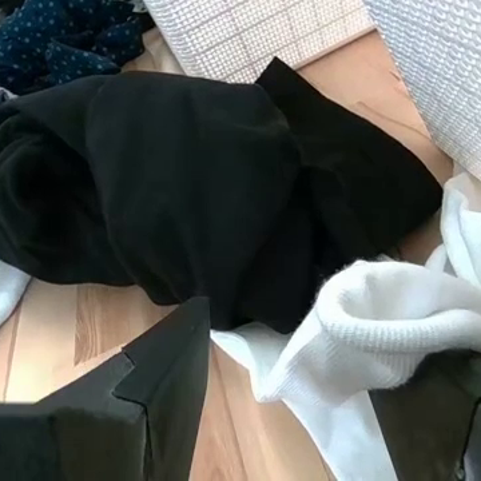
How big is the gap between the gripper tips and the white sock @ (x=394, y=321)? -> The fingertips are 3.9cm from the white sock @ (x=394, y=321).
